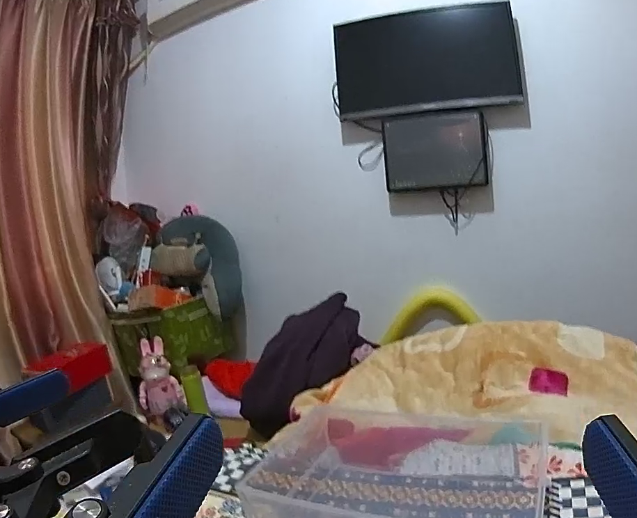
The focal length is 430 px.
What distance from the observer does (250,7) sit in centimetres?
187.9

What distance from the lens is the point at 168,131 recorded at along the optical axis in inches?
85.43

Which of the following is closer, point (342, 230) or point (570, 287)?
point (570, 287)

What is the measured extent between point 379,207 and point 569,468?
1441 millimetres

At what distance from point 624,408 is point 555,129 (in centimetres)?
117.3

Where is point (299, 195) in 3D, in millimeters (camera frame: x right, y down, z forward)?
(-91, -280, 1911)

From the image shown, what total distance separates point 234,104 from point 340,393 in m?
1.552

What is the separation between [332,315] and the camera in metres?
1.224

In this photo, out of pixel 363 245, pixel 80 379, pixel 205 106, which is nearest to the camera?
pixel 80 379

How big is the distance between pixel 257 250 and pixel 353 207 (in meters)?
0.521

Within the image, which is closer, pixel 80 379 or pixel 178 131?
pixel 80 379

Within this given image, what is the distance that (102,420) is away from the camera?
0.134 m

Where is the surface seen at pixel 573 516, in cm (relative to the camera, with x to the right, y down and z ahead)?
(22.6, 23.8, 29.2)

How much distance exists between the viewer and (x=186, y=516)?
87mm

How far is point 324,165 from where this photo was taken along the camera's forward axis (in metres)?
1.842

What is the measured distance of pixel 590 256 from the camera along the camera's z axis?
1.442m

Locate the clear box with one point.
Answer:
[399,480]

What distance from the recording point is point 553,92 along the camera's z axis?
1406mm
